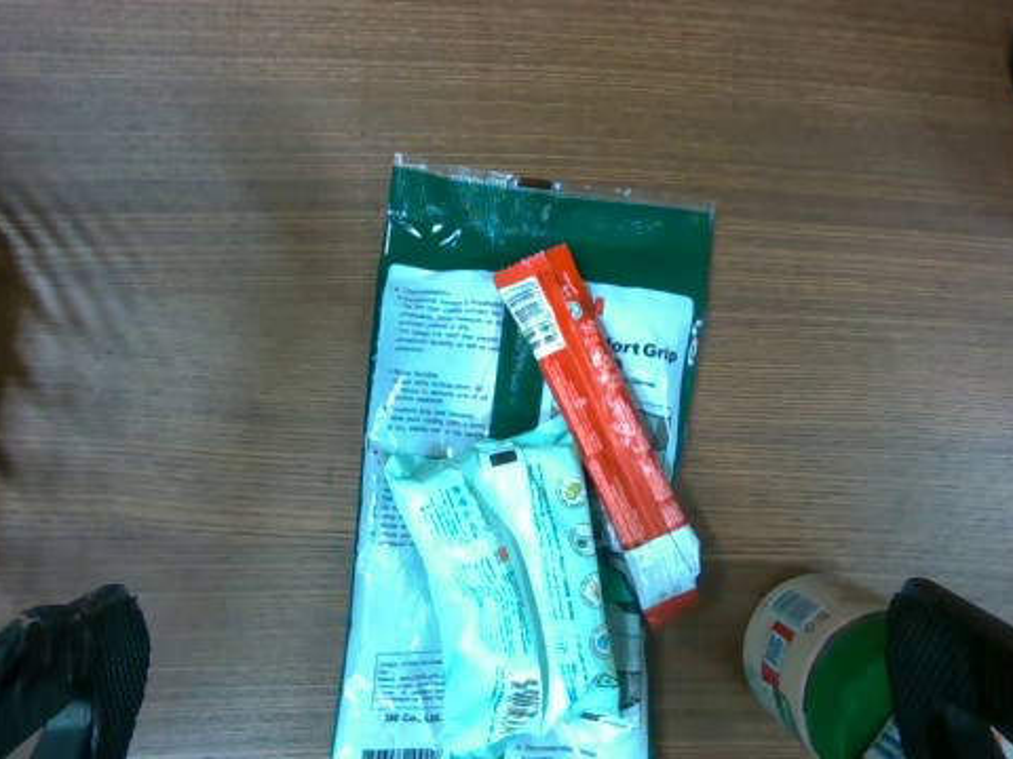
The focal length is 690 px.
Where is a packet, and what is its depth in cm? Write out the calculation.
Location: (494, 513)
Endpoints: (433, 602), (596, 568)
Size in pixels = √((596 − 433)² + (602 − 568)²) = 167 px
Physical size ≈ 6.2 cm
Depth = focal length × physical size ÷ size in pixels = 690 × 6.2 ÷ 167 = 25.6 cm
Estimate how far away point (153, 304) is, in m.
0.288
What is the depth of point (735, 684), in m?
0.300
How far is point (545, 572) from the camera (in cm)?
25.6
